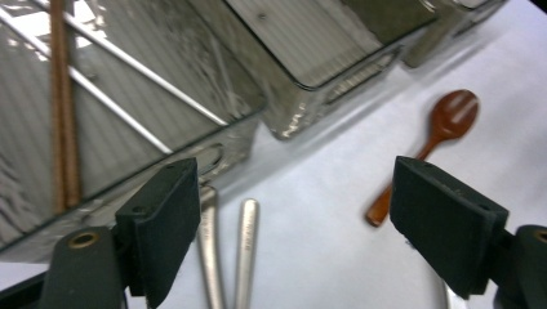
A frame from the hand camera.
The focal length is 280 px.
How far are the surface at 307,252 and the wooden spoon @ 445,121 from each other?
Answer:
~7.2 inches
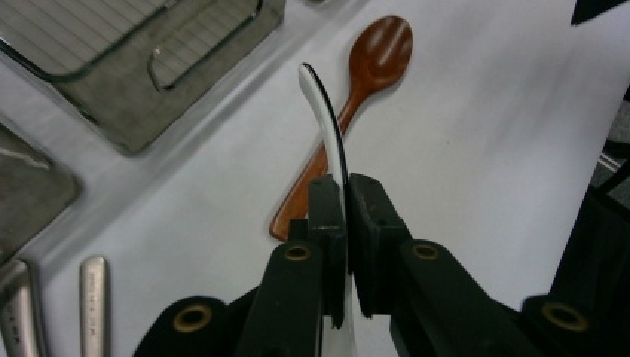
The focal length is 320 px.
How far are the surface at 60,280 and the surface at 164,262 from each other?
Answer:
~2.0 inches
